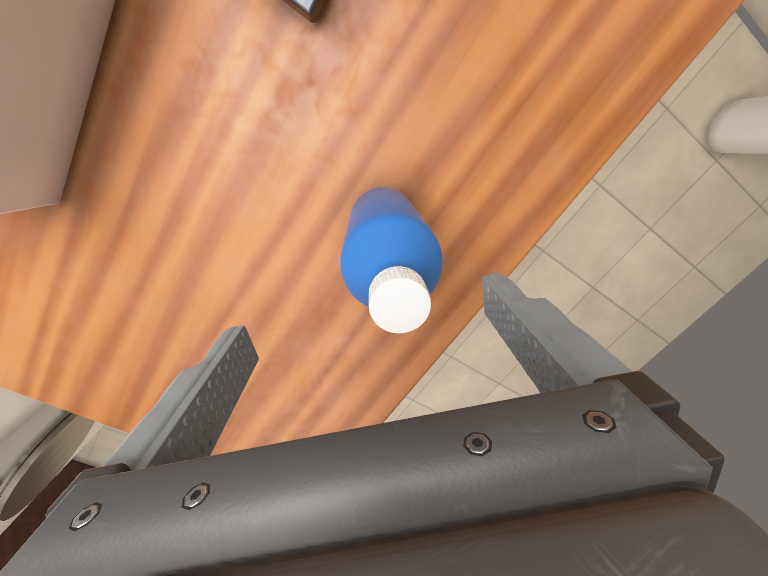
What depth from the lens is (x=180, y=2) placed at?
0.31 metres

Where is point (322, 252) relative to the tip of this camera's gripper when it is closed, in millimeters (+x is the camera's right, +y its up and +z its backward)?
(-71, 61, -265)

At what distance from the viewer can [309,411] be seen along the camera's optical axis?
0.52 meters

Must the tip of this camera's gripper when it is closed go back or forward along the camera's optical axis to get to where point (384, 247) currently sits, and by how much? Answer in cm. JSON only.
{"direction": "forward", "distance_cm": 6.3}

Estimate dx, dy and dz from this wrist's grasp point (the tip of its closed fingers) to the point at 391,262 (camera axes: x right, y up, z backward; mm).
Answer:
(13, 31, -55)

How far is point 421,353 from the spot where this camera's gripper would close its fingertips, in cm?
35.3

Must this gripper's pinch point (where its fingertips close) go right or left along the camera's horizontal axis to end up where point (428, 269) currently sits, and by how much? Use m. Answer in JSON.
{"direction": "right", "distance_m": 0.040}

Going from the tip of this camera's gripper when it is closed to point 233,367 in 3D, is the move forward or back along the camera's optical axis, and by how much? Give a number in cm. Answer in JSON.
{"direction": "back", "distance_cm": 2.0}

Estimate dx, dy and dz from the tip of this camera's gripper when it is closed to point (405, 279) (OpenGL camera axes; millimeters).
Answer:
(20, 19, -25)

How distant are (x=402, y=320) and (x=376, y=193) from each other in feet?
0.63

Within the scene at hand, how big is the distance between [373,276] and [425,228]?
5.6cm

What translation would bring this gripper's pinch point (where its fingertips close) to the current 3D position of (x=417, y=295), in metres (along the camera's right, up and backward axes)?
(0.027, 0.010, -0.029)

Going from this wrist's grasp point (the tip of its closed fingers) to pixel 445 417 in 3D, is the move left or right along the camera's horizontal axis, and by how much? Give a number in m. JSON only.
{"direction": "right", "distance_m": 0.020}

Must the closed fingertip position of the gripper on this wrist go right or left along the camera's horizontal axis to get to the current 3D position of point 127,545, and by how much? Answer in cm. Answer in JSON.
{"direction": "left", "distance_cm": 3.2}

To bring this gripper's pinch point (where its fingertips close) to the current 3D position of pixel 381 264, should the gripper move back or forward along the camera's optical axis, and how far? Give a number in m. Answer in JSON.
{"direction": "forward", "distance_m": 0.057}

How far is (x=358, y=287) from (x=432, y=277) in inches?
2.12

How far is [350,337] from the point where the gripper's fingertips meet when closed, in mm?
326

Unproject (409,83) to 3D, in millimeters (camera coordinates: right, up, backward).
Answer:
(27, 220, -345)

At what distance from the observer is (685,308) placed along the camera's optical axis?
1521 mm

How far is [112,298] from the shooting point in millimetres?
428
